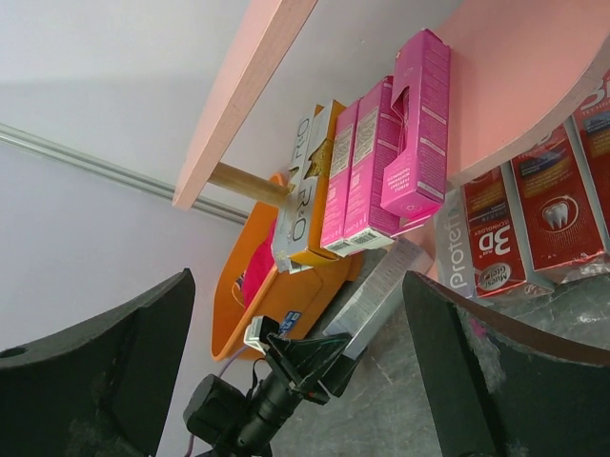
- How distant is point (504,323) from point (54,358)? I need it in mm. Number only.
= 99
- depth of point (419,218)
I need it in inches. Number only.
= 11.0
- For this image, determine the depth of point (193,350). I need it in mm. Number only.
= 864
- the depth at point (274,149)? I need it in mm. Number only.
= 760
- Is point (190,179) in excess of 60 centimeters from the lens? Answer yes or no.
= No.
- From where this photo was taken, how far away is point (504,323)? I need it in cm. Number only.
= 9.2
